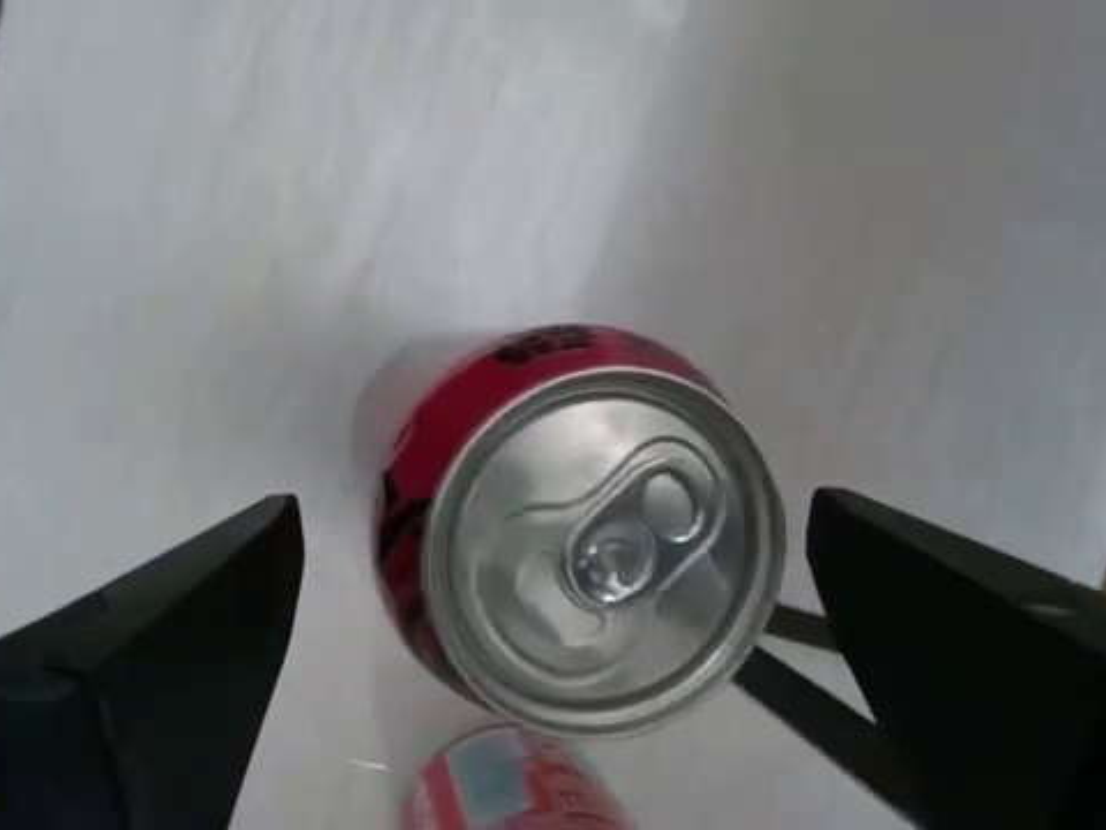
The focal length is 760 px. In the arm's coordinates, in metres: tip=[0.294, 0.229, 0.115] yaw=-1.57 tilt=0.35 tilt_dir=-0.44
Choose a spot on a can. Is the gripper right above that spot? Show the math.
Can: at (503, 782)
Spot straight below the gripper: (460, 459)
Offset right in the image ≈ 0.008 m
Offset up in the image ≈ -0.086 m
Image right, in the arm's axes = (cos(yaw), sin(yaw)) = (cos(-1.57), sin(-1.57)) = (0.001, -1.000)
Image up, in the arm's axes = (-sin(yaw), cos(yaw)) = (1.000, 0.001)
Move = offset right × image right + offset up × image up = 0.008 × (0.001, -1.000) + (-0.086) × (1.000, 0.001) = (-0.086, -0.008) m
Goal = tip + move = (0.294, 0.229) + (-0.086, -0.008) = (0.208, 0.221) m
Distance to move = √((-0.086)² + (-0.008)²) = 0.086 m
Lined up (within 0.02 m)? 0.086 ≥ 0.02, so no
